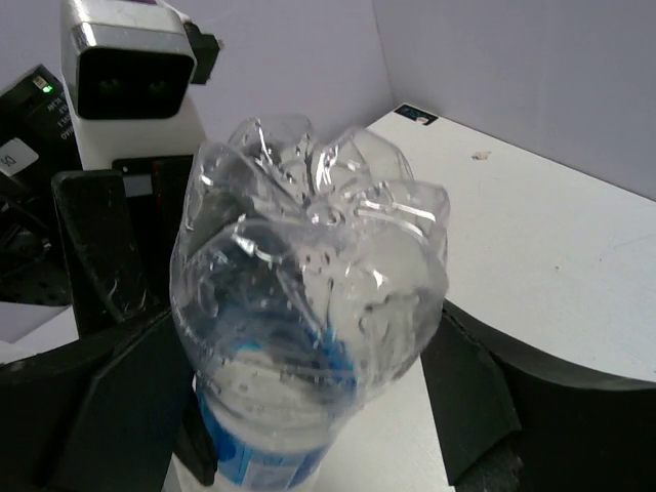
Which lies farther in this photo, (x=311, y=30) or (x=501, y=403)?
(x=311, y=30)

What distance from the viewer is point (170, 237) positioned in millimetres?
180

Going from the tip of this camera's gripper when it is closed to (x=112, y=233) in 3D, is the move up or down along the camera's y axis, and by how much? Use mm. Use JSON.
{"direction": "up", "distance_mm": 24}

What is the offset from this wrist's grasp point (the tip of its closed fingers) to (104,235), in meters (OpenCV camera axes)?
(-0.079, -0.023, 0.002)

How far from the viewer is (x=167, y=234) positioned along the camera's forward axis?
0.180m

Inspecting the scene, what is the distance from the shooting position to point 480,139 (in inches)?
28.46

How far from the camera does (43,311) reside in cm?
75.5

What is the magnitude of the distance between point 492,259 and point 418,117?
410mm

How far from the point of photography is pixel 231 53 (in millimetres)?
695

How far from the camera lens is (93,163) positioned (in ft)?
0.549

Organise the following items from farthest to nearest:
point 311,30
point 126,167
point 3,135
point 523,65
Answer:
point 311,30 → point 523,65 → point 3,135 → point 126,167

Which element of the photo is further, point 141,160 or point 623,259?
point 623,259

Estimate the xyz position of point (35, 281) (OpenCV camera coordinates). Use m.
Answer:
(-0.197, 0.020, 0.267)

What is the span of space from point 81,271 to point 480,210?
1.861ft

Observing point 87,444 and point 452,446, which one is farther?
point 452,446

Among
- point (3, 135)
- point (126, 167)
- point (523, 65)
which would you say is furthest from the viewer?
point (523, 65)

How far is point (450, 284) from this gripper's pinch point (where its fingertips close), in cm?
43.0

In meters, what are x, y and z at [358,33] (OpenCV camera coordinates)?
(0.059, -0.435, 0.792)

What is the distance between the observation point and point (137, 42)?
0.146m

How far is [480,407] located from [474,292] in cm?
46.2

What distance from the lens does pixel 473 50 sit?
2.097ft

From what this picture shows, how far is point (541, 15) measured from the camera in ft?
1.675

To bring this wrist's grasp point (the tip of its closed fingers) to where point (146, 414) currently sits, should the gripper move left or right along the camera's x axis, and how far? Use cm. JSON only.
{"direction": "left", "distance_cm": 4.0}

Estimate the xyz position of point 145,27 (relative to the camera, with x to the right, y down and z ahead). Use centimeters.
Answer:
(-6.9, -8.5, 14.9)

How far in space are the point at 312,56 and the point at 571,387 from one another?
0.817 m

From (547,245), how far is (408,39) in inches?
18.60
